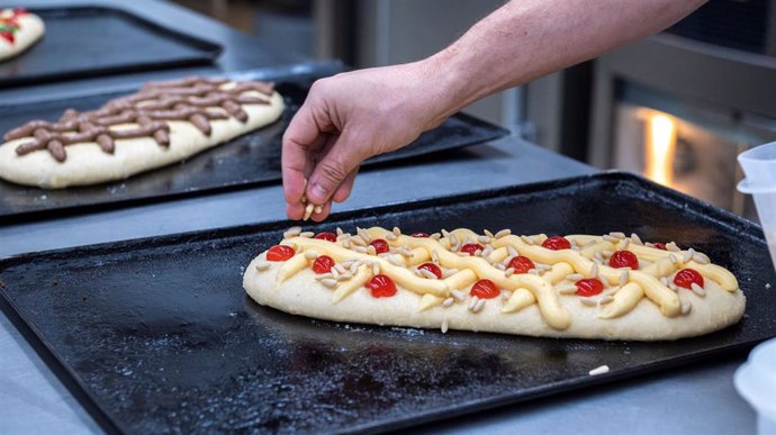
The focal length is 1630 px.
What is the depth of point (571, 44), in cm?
113.7
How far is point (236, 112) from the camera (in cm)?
154.2
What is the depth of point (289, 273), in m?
1.140
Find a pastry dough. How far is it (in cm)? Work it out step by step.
Position in the image: (516, 291)
Endpoints: (246, 271), (742, 298)
Size in the image = √((742 − 246)² + (298 − 271)²) = 497 px
Real size ≈ 34.0 cm
Distance = focal length × real size ÷ size in the image = 1630 × 34.0 ÷ 497 = 111.5 cm
